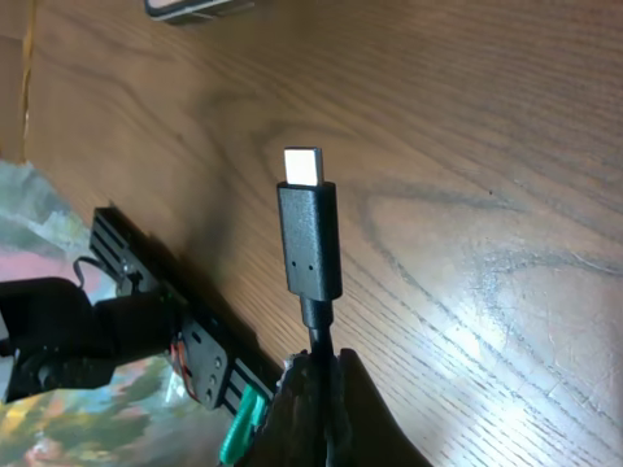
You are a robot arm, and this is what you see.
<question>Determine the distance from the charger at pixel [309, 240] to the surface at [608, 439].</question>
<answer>8.2 inches</answer>
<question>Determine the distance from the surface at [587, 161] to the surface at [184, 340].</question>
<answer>13.4 inches</answer>
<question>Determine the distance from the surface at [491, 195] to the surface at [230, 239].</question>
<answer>9.1 inches</answer>
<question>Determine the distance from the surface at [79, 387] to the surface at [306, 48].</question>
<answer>12.1 inches</answer>
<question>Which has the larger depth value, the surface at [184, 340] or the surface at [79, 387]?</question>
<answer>the surface at [184, 340]</answer>
